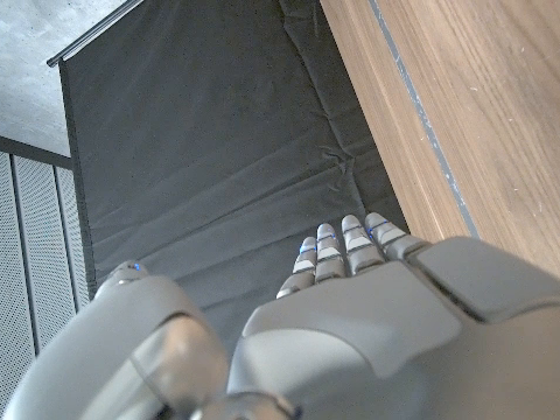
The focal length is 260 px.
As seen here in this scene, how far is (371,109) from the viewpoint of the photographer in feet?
1.727

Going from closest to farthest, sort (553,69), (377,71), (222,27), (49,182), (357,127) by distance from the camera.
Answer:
(553,69) < (377,71) < (357,127) < (222,27) < (49,182)

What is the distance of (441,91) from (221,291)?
0.558m

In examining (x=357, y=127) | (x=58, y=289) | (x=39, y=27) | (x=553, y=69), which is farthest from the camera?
(x=58, y=289)

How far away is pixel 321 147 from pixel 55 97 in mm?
1213

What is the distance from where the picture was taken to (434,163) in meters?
0.328

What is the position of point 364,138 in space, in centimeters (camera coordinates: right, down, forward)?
(19.2, -14.9, 58.7)

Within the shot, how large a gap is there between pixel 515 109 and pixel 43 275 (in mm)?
1658

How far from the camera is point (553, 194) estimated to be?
169 millimetres

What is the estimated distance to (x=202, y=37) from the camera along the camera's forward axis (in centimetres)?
75.7

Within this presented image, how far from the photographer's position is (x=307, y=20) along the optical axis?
67.2 centimetres

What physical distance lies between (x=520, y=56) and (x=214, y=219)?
60.1 cm

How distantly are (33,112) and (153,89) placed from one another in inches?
31.94

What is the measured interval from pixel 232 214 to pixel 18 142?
52.95 inches

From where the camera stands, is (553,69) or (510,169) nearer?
(553,69)

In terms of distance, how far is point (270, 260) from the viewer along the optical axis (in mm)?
605

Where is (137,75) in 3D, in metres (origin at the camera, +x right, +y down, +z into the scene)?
(-0.432, -0.374, 0.805)

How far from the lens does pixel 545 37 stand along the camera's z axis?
0.470 ft

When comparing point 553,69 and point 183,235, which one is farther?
point 183,235

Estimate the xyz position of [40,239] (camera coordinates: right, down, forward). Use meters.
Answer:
(-1.130, 0.130, 1.246)

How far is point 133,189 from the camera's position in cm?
74.5

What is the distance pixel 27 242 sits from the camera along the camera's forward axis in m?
1.201

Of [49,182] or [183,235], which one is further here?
[49,182]
